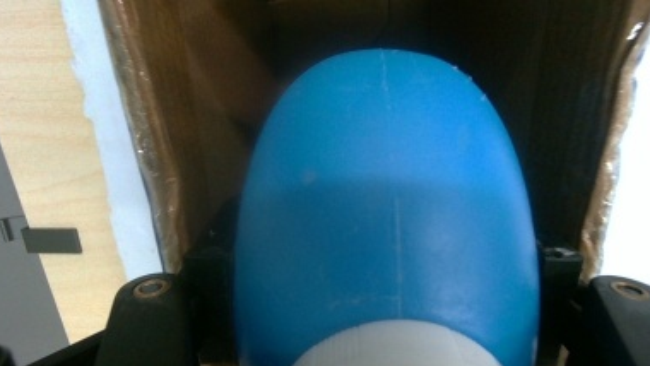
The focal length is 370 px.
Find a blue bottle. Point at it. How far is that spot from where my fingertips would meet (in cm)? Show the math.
Where the fingertips would meet: pixel (360, 230), depth ≈ 11.4 cm
Blue bottle: pixel (385, 226), depth ≈ 6.7 cm
Forward = object depth − fingertip depth = 6.7 − 11.4 = -4.7 cm
Right of the fingertips ≈ 0.1 cm
Down from the fingertips ≈ -0.4 cm
Straight-line distance = √(forward² + right² + down²) = √((-4.7)² + 0.1² + (-0.4)²) = 4.7 cm
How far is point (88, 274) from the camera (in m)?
0.30
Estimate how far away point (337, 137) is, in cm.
7.2
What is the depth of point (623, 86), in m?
0.07
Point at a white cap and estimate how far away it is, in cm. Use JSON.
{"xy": [390, 365], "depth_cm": 5.3}
